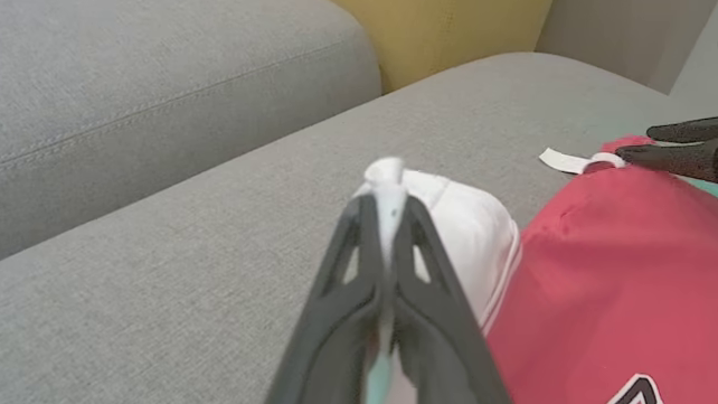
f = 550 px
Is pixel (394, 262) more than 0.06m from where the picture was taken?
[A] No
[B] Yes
[B]
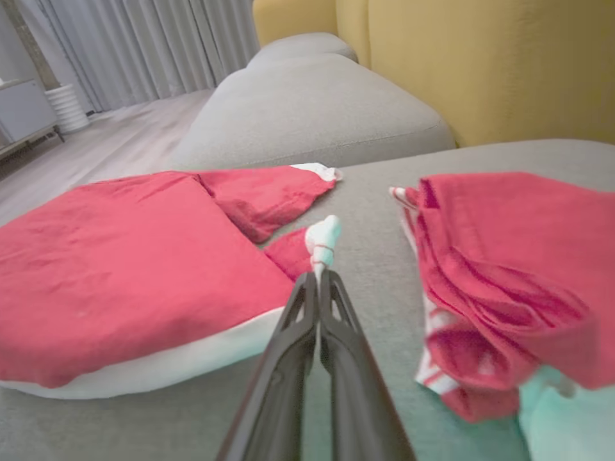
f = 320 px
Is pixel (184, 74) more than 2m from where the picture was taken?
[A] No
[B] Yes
[B]
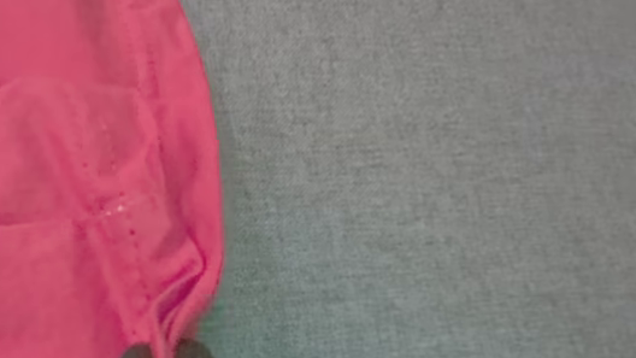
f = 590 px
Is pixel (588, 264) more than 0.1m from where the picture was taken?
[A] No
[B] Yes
[B]
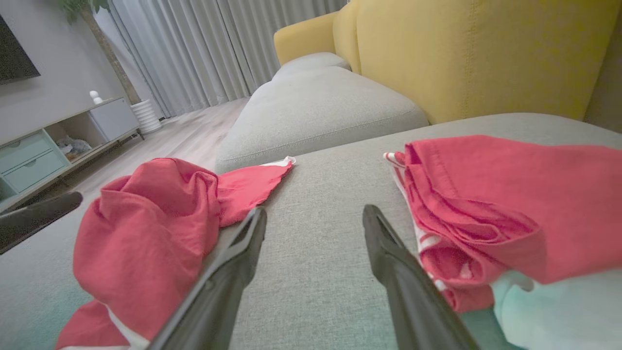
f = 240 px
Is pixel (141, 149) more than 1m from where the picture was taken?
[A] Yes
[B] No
[A]
